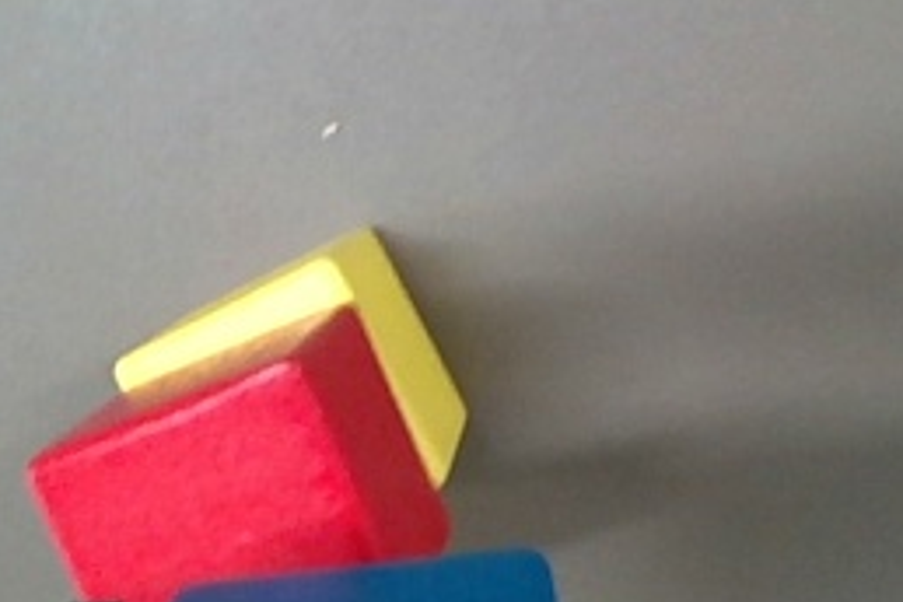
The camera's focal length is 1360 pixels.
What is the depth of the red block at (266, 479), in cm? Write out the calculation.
True size ~ 6.0 cm
Edge pixels: (67, 559), (405, 424)
Apparent size = sqrt((405 - 67)**2 + (559 - 424)**2) = 364 px
Distance = focal length * true size / apparent size = 1360 * 6.0 / 364 = 22.4 cm
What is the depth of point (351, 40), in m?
0.299
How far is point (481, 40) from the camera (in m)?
0.296
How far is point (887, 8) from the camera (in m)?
0.286
